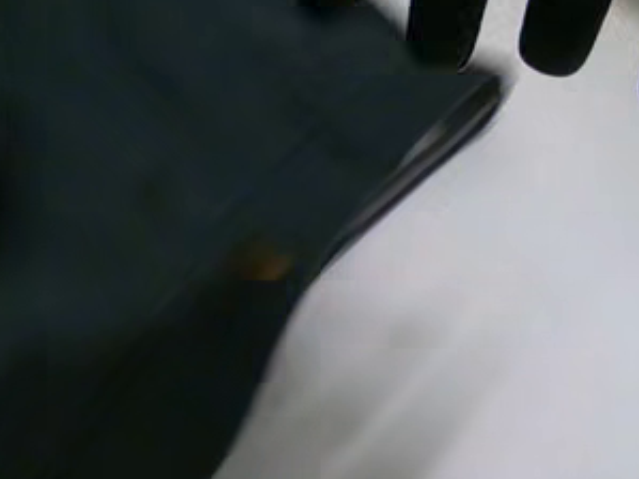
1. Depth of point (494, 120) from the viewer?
Somewhere near 46.0 cm.
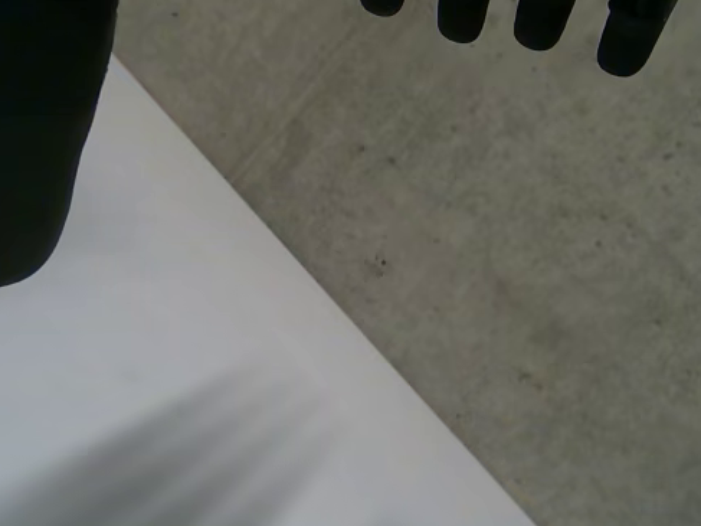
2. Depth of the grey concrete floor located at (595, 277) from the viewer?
Somewhere near 58.9 cm.
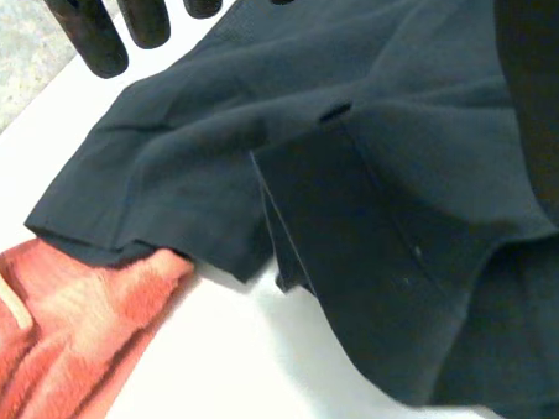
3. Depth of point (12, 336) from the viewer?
Somewhere near 28.3 cm.
